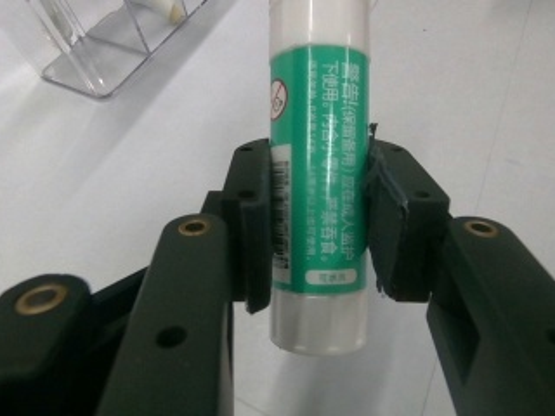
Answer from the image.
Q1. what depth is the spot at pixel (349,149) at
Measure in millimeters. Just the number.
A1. 95

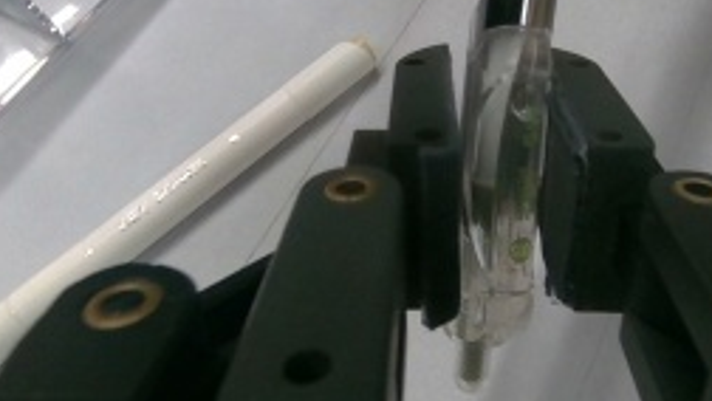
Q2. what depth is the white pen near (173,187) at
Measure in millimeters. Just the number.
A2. 178

